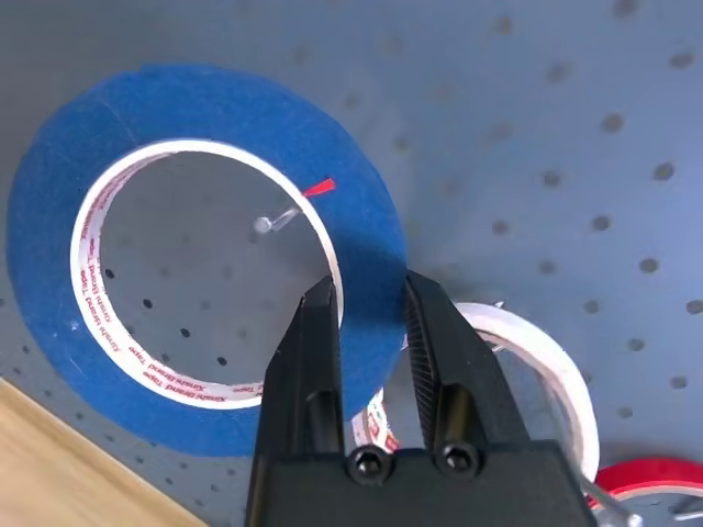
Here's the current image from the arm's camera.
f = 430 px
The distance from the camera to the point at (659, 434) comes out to 9.0 in.
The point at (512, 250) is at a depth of 8.0 in.
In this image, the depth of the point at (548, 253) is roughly 7.8 in.
